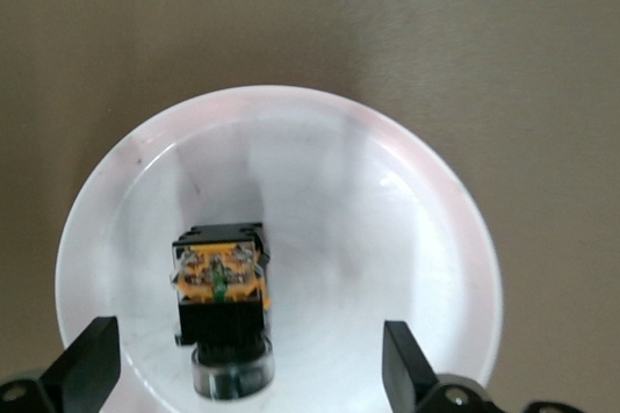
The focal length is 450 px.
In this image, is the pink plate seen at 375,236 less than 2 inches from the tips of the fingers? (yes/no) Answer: no
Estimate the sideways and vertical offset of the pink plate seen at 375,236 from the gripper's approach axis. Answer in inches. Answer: 2.0 inches to the right, 1.1 inches up
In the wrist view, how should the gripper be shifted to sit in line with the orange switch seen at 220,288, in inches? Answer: 0.6 inches to the left, 0.5 inches up
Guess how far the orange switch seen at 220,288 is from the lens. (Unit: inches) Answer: approximately 6.9 inches
